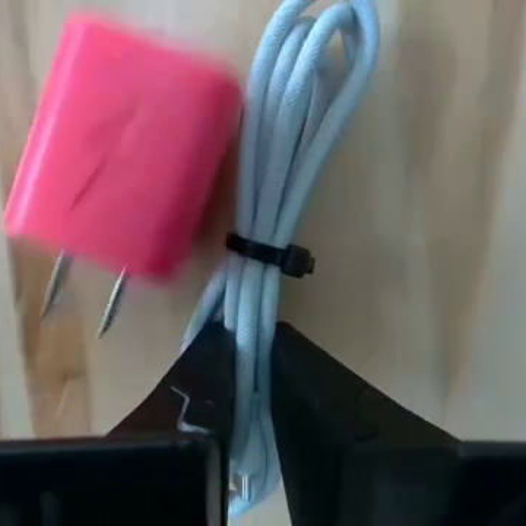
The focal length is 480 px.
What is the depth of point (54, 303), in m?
0.113
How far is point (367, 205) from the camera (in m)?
0.110
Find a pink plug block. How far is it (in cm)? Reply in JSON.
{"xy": [138, 111], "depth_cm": 7.5}
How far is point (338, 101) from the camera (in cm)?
8.9
